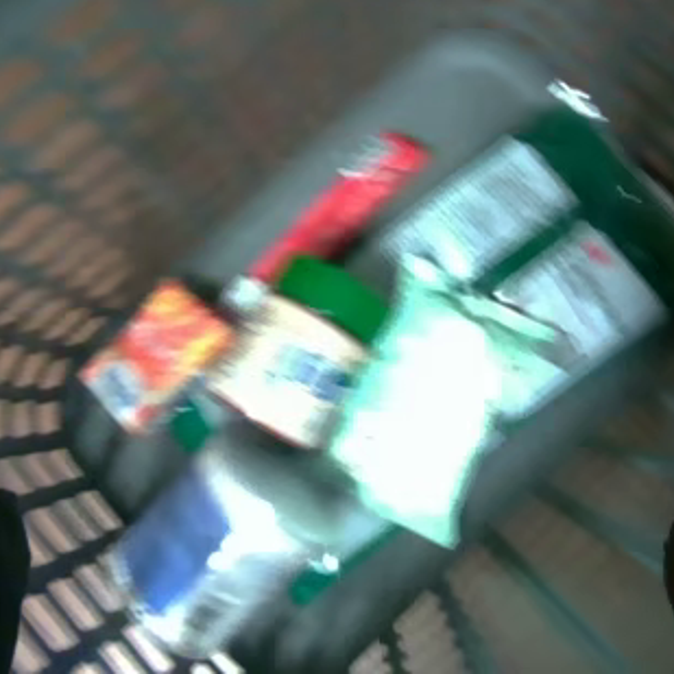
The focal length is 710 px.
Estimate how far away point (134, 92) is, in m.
0.281
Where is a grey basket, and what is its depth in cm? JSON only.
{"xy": [31, 129], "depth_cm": 25.6}
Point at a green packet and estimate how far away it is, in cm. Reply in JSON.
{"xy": [459, 347], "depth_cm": 38.0}
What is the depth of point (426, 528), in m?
0.374
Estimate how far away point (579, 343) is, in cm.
39.2
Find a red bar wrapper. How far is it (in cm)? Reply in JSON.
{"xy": [371, 179], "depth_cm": 43.0}
